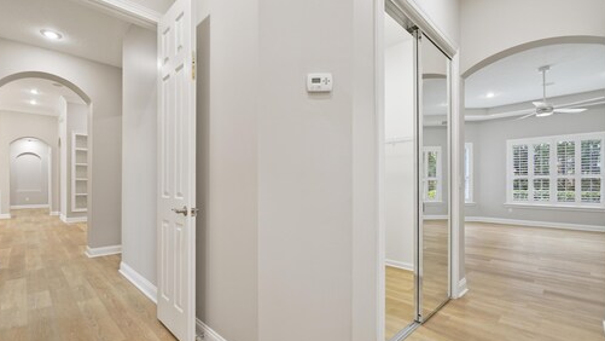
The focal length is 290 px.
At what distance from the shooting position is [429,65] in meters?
2.86

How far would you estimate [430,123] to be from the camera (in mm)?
2814

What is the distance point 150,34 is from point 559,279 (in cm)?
558

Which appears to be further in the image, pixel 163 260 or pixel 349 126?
pixel 163 260

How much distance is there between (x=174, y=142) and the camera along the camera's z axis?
6.63 ft

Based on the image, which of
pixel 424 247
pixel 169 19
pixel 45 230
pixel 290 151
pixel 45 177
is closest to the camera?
pixel 290 151

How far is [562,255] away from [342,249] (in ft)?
17.5

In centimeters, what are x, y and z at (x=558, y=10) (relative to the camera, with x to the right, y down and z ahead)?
(230, -146, 295)

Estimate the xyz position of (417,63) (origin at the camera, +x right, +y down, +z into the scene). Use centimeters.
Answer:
(93, -89, 255)

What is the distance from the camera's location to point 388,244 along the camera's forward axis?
400 cm

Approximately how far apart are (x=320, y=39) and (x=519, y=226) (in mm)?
9059

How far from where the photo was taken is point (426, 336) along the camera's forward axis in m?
2.27

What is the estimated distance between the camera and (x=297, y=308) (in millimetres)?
1582

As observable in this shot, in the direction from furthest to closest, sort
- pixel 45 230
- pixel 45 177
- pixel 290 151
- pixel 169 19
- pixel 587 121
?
pixel 45 177 > pixel 587 121 > pixel 45 230 > pixel 169 19 > pixel 290 151

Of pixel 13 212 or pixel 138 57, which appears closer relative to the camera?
pixel 138 57

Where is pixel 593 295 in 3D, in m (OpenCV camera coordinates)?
(2.95, 1.29, 3.28)

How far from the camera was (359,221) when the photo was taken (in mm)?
1662

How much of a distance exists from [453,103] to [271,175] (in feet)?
7.67

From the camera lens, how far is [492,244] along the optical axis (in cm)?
586

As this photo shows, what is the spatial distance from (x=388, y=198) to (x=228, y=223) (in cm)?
279

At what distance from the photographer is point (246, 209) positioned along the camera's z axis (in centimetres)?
165

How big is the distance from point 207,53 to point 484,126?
9.41 meters

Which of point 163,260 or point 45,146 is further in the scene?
point 45,146
